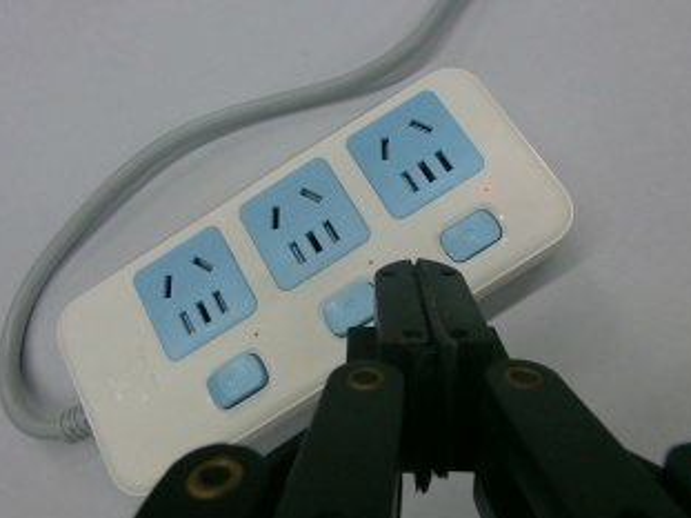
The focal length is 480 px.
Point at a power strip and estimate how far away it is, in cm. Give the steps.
Location: (201, 339)
Edges: (90, 417), (525, 140)
Apparent size = √((525 - 90)² + (417 - 140)²) = 516 px
Physical size ≈ 16.4 cm
Depth = focal length · physical size / apparent size = 480 · 16.4 / 516 = 15.3 cm
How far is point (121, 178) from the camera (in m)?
0.199
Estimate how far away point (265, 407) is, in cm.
14.6
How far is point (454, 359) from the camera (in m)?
0.078
